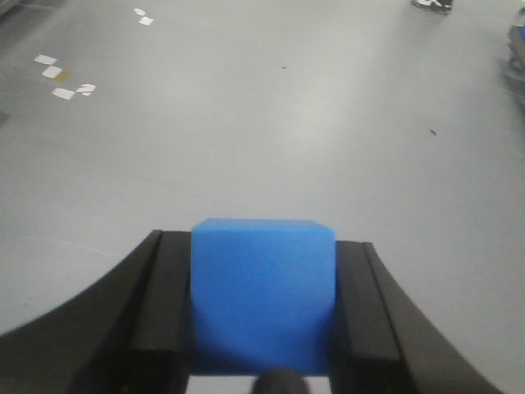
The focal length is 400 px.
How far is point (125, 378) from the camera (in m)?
0.080
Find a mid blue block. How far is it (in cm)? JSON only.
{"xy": [263, 274], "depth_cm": 9.7}
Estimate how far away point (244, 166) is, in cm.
149.2
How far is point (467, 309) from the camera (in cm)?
129.0
